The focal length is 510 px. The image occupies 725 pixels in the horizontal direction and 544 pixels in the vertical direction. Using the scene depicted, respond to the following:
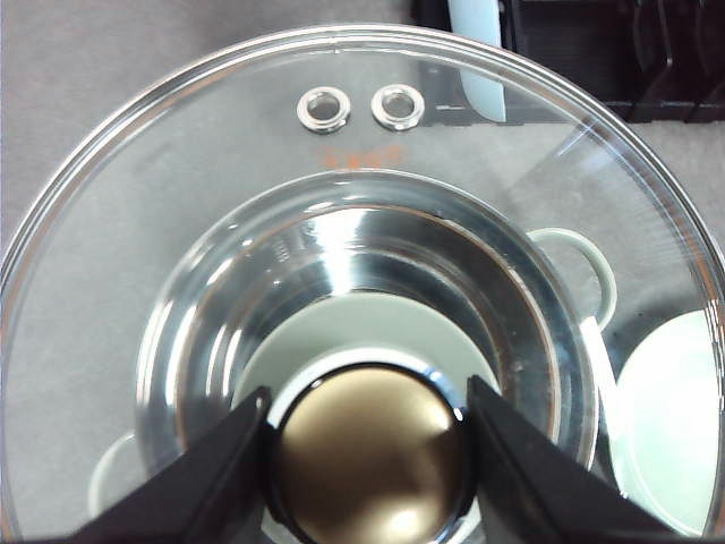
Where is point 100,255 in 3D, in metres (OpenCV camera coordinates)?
(-0.220, -0.013, 0.411)

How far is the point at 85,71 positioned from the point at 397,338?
1.533 feet

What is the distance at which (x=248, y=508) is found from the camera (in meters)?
0.091

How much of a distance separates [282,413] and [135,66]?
45.8 cm

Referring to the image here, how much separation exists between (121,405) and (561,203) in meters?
0.380

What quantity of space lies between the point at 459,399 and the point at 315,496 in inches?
1.25

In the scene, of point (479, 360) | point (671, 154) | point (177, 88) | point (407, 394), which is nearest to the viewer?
point (407, 394)

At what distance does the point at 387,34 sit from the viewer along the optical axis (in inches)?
6.94

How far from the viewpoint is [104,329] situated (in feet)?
1.325

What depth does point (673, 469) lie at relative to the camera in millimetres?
421

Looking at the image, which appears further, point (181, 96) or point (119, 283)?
point (119, 283)

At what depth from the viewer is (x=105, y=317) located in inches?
15.96

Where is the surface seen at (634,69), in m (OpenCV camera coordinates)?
(0.225, -0.176, 0.452)

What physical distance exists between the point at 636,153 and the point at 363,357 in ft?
0.443

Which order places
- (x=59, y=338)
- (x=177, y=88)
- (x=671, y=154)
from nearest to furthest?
(x=177, y=88)
(x=59, y=338)
(x=671, y=154)

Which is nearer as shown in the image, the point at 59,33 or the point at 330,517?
the point at 330,517

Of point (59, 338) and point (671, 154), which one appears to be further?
point (671, 154)

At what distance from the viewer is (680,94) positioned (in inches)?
17.81

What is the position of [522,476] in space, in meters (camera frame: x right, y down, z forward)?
(0.022, 0.031, 0.077)

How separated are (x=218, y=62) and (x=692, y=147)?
44.4 centimetres

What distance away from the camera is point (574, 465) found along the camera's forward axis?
79mm

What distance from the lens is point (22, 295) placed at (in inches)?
6.51

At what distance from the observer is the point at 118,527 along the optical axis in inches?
2.59
